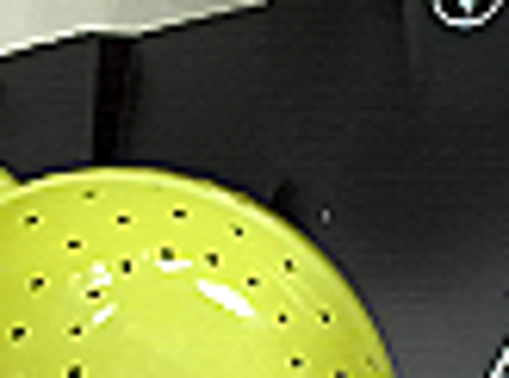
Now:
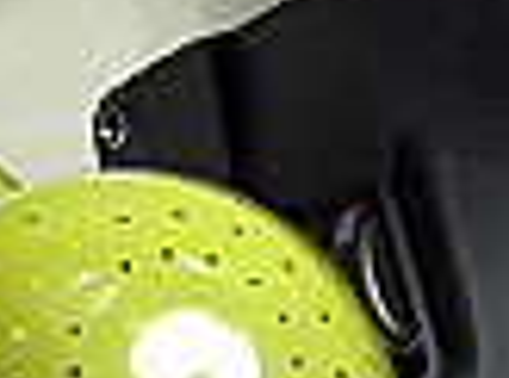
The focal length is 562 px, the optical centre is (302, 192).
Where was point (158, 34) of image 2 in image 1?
[54, 27]
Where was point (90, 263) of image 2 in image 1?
moved
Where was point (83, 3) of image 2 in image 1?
out of view
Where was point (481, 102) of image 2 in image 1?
[369, 163]
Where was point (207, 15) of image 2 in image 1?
[113, 22]
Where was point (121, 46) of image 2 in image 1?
[8, 29]
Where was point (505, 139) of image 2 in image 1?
[385, 206]
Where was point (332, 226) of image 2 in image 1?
hidden
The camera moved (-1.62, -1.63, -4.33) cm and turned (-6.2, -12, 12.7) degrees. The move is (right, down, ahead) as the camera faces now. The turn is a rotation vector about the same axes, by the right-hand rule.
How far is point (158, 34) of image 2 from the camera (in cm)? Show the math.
In image 1: (54, 27)
Lens distortion: small
With the camera's turn undone = (54, 27) rotated by (6.2, 12, -12.7) degrees = (144, 18)
Shift in y = 18 - 34 = -16 px
Pixels from centre = 18 - 192 = -174 px
Depth = (focal length * move down - pixels from centre * move ahead) / shift = (562 * (-1.63) - (-174) * (-4.33)) / (-16) = (-916.06 - 753.42) / (-16) = -1669.48 / (-16) = 104.3 cm
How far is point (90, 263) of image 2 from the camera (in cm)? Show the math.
In image 1: it moved, so can't triangulate
Depth by eye ≈ 15.3 cm
